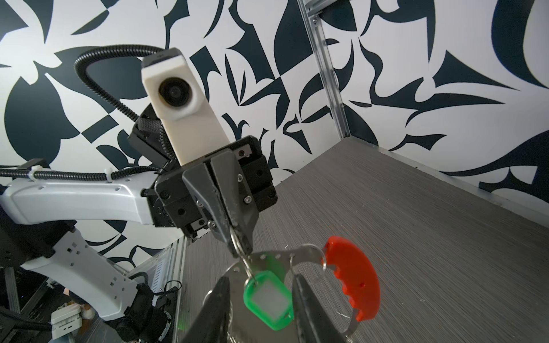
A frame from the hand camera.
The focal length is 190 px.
depth of the surface at (101,194):
0.266 m
depth reading for the surface at (378,204):
0.453 m
farther from viewpoint the surface at (379,256) vs the surface at (176,221):
The surface at (379,256)
the surface at (145,76) distance to camera:
0.119 m
the surface at (101,194) to the surface at (296,292) dist:
0.304 m
d(the surface at (378,204), the surface at (379,256)):
0.122 m
camera proximity the surface at (296,292) vs the surface at (377,214):
The surface at (296,292)
